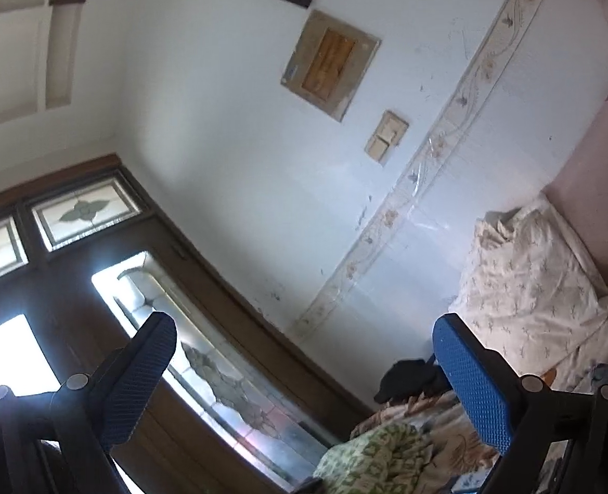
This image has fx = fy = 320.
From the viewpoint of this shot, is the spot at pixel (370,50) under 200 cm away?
yes
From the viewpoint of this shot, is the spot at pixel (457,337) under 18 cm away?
yes
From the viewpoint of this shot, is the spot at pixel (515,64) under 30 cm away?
no
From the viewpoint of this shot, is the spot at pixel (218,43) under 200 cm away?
yes
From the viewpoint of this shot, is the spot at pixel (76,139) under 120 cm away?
no
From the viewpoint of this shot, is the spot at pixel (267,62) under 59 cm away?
no
